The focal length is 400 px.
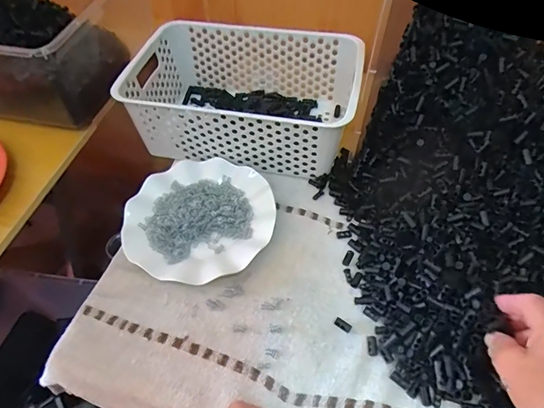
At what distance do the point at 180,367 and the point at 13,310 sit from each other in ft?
1.433

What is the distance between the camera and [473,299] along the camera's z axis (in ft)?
1.261

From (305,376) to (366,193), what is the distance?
0.232 metres

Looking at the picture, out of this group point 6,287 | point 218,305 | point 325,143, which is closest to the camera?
point 218,305

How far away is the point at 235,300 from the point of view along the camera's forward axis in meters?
0.442

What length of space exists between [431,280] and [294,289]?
0.147 metres

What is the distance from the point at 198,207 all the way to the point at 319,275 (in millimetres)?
170

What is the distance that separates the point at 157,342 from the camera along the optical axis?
0.419 metres

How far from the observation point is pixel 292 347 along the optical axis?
41.0cm

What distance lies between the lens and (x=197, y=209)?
49.3 centimetres

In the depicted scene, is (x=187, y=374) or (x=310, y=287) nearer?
(x=187, y=374)

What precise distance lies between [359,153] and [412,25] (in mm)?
169

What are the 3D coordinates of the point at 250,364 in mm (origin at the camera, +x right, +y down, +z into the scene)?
(-21, 161, 400)

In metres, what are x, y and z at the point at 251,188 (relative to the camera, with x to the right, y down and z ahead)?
(-0.027, -0.020, 0.524)

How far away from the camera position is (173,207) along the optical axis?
1.635ft

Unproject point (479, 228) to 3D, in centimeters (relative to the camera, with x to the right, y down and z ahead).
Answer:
(23.0, 2.7, 44.0)

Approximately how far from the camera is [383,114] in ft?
1.635

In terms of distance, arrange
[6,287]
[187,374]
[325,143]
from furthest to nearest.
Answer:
[6,287] > [325,143] > [187,374]

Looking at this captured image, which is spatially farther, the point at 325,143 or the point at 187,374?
the point at 325,143

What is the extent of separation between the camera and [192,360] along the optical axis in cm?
40.6

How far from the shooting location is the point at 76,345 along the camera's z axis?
41.9 centimetres

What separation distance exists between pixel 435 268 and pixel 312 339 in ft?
0.482

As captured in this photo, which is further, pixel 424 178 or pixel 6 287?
pixel 6 287
